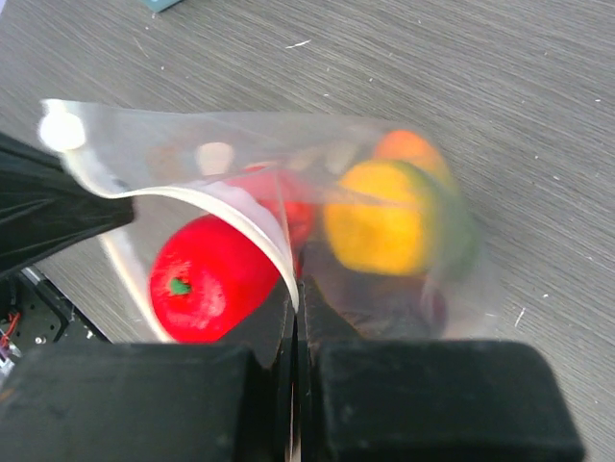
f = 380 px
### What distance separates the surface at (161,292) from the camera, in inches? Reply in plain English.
From where the picture was taken, the surface at (161,292) is about 6.9 inches away.

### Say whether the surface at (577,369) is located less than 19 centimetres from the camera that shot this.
No.

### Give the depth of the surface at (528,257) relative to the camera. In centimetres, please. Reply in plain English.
From the lens, the surface at (528,257) is about 29.1 centimetres away.

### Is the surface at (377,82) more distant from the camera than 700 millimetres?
No.

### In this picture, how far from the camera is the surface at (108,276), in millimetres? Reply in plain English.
The surface at (108,276) lies at roughly 424 millimetres from the camera.

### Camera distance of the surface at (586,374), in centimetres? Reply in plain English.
Measured from the camera, the surface at (586,374) is 27.5 centimetres away.

